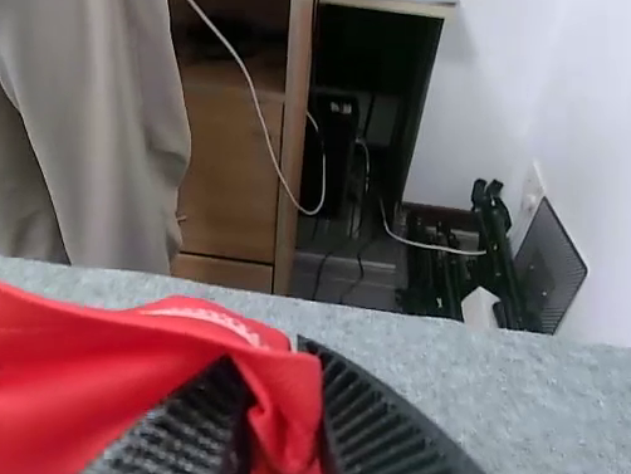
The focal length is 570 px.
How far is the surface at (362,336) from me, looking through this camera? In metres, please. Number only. 0.386
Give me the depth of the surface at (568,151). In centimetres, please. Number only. 105.8
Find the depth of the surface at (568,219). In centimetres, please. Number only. 103.5
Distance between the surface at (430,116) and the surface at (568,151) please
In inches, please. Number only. 17.6
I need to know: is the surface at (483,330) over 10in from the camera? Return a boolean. True
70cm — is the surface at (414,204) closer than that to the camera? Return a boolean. False
